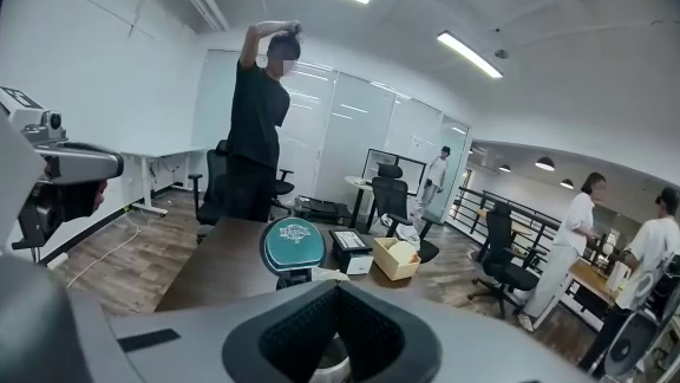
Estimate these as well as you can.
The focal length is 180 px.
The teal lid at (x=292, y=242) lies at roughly 22.9 cm from the camera.
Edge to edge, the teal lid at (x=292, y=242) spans 8.6 cm.
